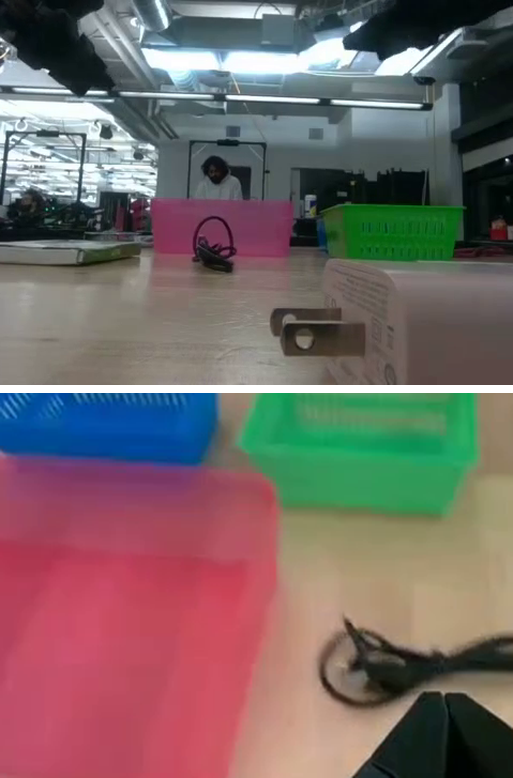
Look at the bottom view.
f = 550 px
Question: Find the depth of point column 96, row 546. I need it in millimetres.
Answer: Point column 96, row 546 sits 407 millimetres from the camera.

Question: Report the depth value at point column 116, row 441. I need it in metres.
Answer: From where the picture was taken, point column 116, row 441 is about 0.401 metres away.

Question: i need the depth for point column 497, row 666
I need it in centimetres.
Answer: In camera coordinates, point column 497, row 666 has a depth of 28.5 centimetres.

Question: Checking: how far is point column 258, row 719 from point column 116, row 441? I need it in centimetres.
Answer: distance from point column 258, row 719 to point column 116, row 441 is roughly 21.4 centimetres

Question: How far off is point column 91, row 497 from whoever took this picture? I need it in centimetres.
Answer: The camera is separated from point column 91, row 497 by 39.1 centimetres.

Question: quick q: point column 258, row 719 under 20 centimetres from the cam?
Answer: No.

